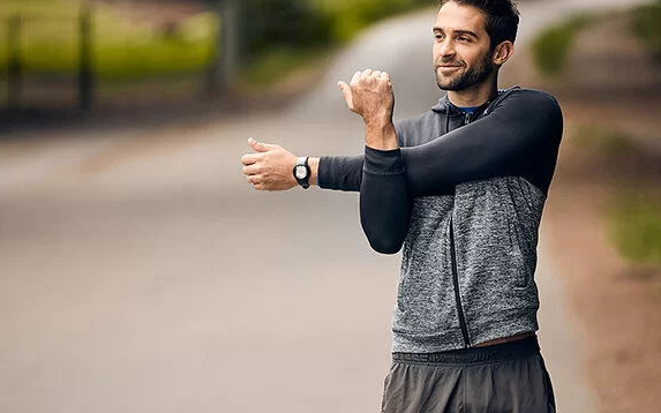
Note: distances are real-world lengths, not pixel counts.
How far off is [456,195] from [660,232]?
32.8ft

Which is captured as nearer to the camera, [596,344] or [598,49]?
[596,344]

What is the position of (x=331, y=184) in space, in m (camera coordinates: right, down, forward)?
(0.00, -0.06, 3.85)

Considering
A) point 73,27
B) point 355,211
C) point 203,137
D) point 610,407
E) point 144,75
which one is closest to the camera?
point 610,407

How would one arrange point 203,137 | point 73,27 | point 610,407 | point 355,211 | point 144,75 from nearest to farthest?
1. point 610,407
2. point 355,211
3. point 203,137
4. point 144,75
5. point 73,27

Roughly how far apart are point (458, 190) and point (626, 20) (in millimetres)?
43576

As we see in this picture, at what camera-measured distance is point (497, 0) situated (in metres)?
3.83

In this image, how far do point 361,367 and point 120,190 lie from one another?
8.60 metres

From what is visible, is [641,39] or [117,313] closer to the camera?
[117,313]

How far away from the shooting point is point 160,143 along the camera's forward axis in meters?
22.1

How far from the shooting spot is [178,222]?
47.2 ft

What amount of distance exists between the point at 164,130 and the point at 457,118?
66.9 ft

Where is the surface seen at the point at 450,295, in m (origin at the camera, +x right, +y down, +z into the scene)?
(0.32, 0.24, 3.83)

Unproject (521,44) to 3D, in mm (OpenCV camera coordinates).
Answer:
(5423, -4589, 40287)

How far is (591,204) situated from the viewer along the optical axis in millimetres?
16017

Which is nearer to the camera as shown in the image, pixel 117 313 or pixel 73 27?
pixel 117 313

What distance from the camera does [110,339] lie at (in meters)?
9.31

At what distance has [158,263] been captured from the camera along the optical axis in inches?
476

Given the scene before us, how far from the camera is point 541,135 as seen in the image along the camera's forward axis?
12.7 ft

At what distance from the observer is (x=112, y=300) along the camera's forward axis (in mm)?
10597

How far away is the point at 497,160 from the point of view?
383 centimetres

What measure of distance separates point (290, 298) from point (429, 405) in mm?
6895

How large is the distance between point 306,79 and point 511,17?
98.4ft
